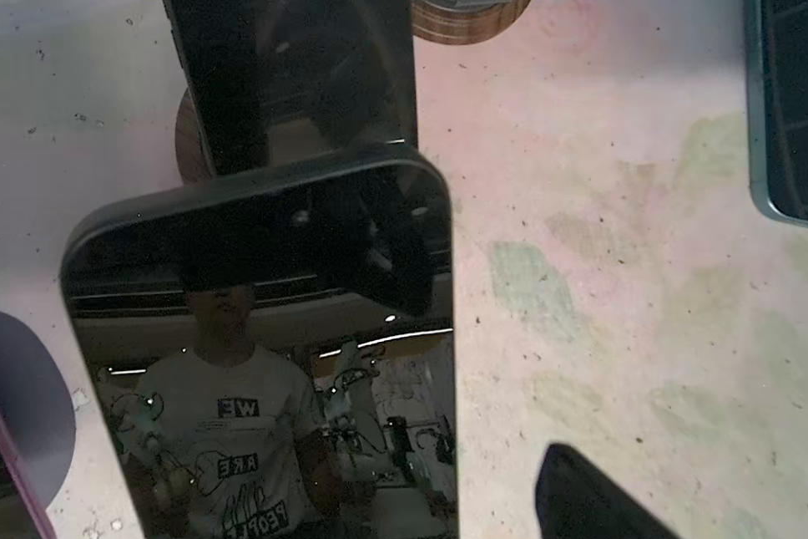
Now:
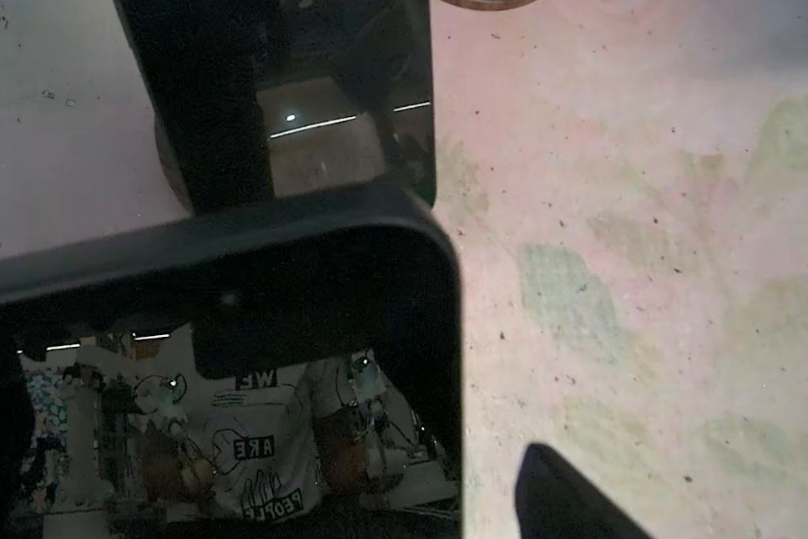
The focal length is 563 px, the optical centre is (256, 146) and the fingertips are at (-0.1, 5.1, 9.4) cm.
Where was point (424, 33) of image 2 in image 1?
[407, 58]
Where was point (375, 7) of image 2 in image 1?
[346, 49]
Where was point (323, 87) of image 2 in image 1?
[299, 127]
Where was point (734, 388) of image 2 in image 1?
[673, 360]
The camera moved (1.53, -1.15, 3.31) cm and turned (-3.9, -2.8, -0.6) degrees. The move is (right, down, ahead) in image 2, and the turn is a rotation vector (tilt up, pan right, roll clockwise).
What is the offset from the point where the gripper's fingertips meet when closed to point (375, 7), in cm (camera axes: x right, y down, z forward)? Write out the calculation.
In image 1: (346, 49)
Lens distortion: small
Corrected for the turn = (346, 49) rotated by (3.9, 2.8, 0.6) degrees = (377, 9)
Shift in x = 377 - 375 = 2 px, too small to triangulate
Depth by eye ~ 13.2 cm
Right of the camera ~ 2.8 cm
Down from the camera ~ -3.0 cm
From the fingertips = (right, down, depth) - fingertips = (2.8, -3.0, 13.2) - (-0.1, 5.1, 9.4) = (2.9, -8.1, 3.8) cm
Between the fingers? no
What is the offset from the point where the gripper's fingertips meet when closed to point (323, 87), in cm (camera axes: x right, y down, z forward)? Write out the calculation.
In image 1: (299, 127)
Lens distortion: small
Corrected for the turn = (299, 127) rotated by (3.9, 2.8, 0.6) degrees = (327, 89)
Shift in x = 327 - 323 = 4 px, too small to triangulate
Depth by eye ~ 14.1 cm
Right of the camera = (x - centre x) * depth / focal length = (323 - 256) * 14.1 / 563 = 1.7 cm
Down from the camera = (y - centre y) * depth / focal length = (87 - 146) * 14.1 / 563 = -1.5 cm
From the fingertips = (right, down, depth) - fingertips = (1.7, -1.5, 14.1) - (-0.1, 5.1, 9.4) = (1.8, -6.6, 4.7) cm
Between the fingers? no
